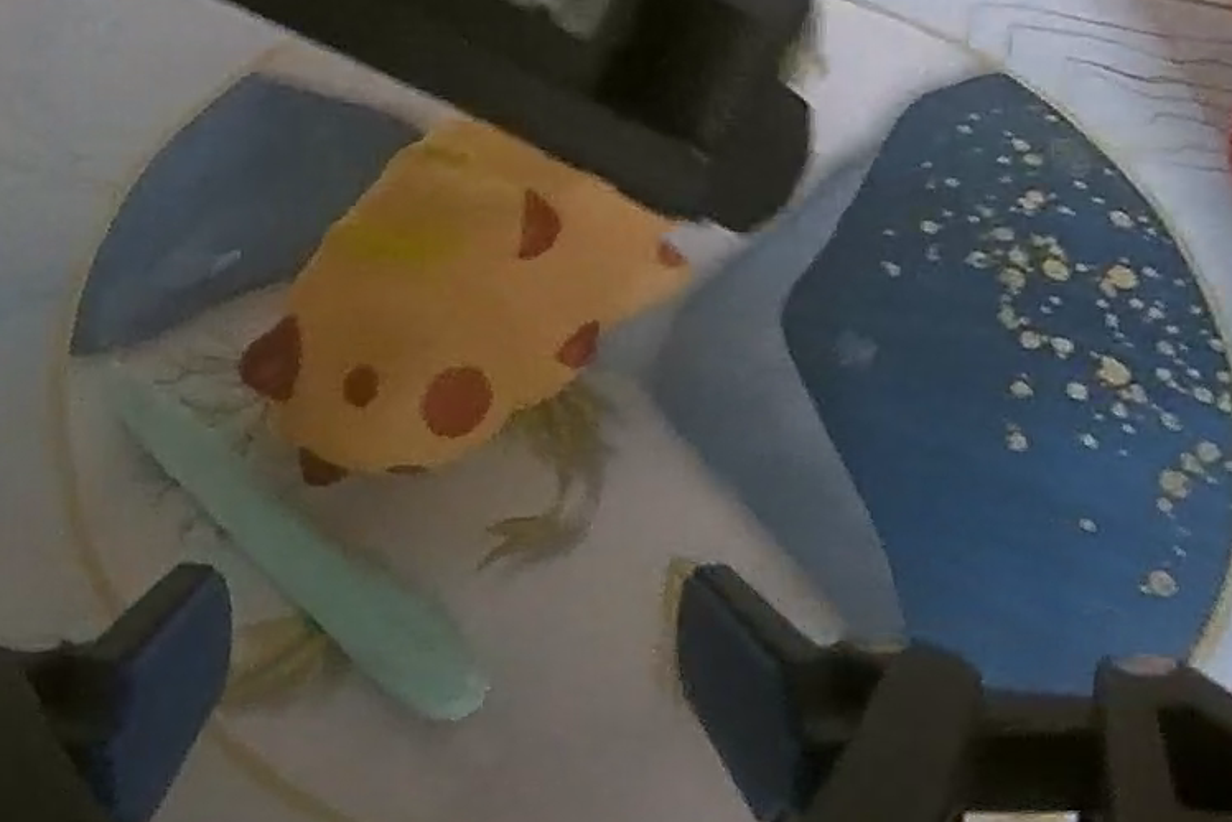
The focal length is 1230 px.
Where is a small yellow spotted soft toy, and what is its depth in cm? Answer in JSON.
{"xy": [465, 289], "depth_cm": 19.3}
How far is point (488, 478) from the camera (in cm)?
21.8
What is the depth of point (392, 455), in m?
0.192
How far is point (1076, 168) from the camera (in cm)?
26.9
